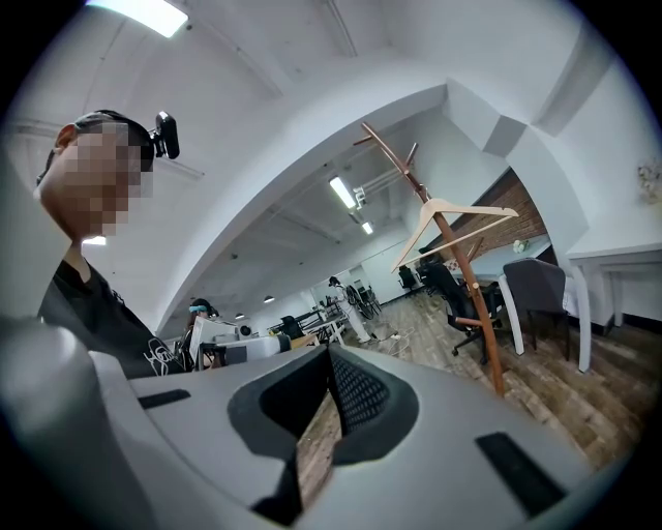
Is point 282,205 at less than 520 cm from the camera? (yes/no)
Yes.
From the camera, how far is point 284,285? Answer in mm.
5096 mm.
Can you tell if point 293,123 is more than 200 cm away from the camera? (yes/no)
No.
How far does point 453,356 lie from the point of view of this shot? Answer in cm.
123.9 cm.
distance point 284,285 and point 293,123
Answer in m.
4.610 m.
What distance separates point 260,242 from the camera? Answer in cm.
334.7 cm.
